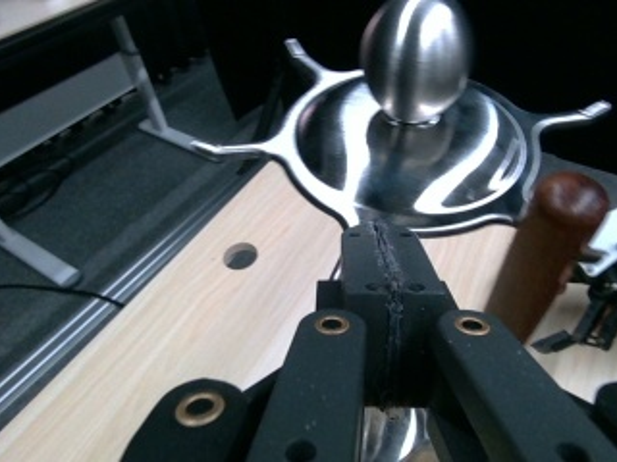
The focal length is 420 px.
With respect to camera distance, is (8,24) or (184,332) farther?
(8,24)

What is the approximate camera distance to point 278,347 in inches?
20.28

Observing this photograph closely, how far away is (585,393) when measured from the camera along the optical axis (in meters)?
0.443

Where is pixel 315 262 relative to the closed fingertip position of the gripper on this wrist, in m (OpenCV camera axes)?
(-0.007, 0.038, 0.484)

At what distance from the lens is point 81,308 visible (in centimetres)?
140.5

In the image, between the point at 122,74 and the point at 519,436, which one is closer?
the point at 519,436

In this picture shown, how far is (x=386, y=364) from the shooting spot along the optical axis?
0.081 metres

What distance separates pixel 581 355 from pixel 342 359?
53.3 cm

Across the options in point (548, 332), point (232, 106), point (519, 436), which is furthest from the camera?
point (232, 106)

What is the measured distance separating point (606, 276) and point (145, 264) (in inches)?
55.68

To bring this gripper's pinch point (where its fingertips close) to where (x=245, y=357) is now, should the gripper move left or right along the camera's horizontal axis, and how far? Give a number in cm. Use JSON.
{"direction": "left", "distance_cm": 9.3}

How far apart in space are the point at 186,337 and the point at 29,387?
1005mm

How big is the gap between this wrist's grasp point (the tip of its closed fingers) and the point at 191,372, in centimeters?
45.1

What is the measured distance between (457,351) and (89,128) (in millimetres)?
2354

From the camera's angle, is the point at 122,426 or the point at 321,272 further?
the point at 321,272

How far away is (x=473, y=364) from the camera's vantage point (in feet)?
0.200

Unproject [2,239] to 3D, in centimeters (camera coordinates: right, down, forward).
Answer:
(-108.3, 3.1, 156.3)

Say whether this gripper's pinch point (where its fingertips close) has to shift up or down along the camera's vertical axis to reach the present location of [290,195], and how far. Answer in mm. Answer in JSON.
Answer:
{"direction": "up", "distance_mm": 66}

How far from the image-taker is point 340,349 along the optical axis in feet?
0.215

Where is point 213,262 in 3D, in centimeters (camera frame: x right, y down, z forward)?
(-13.5, 4.6, 61.2)

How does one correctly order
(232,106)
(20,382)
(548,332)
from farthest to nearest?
(232,106)
(20,382)
(548,332)

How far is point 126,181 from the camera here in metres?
1.805

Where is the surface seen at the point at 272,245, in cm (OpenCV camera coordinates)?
(-5.1, 2.1, 62.5)

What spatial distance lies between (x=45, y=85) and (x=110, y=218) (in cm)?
53.5

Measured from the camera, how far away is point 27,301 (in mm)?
1443

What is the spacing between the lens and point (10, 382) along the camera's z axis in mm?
1263

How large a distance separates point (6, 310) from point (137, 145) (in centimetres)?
87.0
